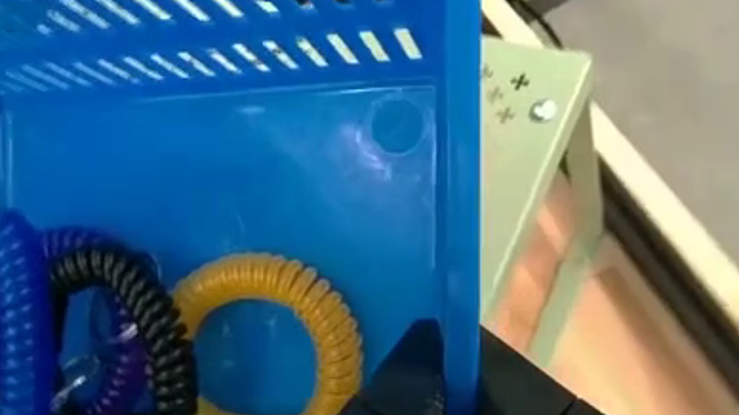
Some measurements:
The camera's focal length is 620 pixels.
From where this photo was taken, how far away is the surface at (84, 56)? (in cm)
approximately 16.2 centimetres

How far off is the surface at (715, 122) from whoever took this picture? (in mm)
approximately 1274 millimetres

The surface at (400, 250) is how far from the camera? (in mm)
approximately 155 millimetres

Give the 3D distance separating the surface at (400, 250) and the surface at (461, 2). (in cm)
approximately 7.9 centimetres

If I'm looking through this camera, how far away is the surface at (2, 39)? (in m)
approximately 0.153 metres

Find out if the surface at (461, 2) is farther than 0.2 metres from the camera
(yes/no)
no

